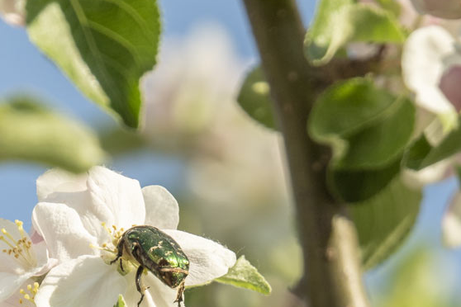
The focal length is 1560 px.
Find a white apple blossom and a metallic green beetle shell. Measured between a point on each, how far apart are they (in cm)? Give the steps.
White apple blossom: at (99, 242), depth ≈ 31.5 cm
Metallic green beetle shell: at (155, 253), depth ≈ 30.1 cm
Gap in the image plane ≈ 1.2 cm
Depth gap = 31.5 - 30.1 = 1.4 cm
Straight-line distance = √(gap in the image plane² + depth gap²) = √(1.2² + 1.4²) = 1.8 cm
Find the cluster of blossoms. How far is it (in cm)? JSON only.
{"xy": [71, 274], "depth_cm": 30.6}
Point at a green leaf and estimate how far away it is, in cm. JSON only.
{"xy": [8, 139], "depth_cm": 42.4}
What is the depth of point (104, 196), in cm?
31.8
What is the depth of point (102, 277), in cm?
30.8
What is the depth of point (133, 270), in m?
0.312
